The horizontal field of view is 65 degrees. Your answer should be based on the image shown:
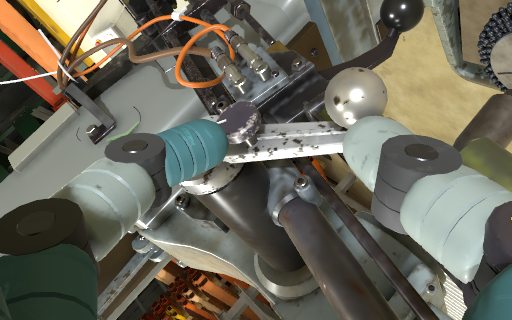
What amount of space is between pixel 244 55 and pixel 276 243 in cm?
17.9

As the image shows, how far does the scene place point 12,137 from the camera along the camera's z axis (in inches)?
230.32

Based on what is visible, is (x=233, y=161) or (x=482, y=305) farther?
(x=233, y=161)

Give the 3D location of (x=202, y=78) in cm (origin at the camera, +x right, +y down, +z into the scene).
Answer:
(-6.2, -9.4, 46.9)

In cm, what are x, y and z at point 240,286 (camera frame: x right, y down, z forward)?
(-17.9, 146.4, 469.0)

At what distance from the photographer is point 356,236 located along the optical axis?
27.7cm

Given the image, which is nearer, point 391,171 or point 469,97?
point 391,171

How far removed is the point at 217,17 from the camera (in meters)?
0.69

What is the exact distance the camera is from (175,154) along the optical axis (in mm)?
179

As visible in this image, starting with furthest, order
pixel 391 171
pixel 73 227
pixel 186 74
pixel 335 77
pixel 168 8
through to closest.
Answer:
pixel 168 8 > pixel 186 74 > pixel 335 77 > pixel 391 171 > pixel 73 227

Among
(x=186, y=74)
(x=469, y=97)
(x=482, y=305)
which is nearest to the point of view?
(x=482, y=305)

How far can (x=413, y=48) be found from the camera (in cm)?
232.2

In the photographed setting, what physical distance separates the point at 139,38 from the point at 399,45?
2023mm

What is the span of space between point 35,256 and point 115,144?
0.226 ft

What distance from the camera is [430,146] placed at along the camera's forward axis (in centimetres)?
16.7

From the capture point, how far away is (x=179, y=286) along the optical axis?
4620 millimetres

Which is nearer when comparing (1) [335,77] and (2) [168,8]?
(1) [335,77]

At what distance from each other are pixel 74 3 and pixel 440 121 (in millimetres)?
2346

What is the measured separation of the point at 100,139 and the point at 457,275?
0.59 m

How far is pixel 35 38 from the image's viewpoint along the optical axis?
9.477ft

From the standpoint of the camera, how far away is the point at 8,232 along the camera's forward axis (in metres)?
0.13

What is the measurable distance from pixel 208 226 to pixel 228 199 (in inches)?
2.94

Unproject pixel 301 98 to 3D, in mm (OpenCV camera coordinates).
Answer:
(42, -57, 376)
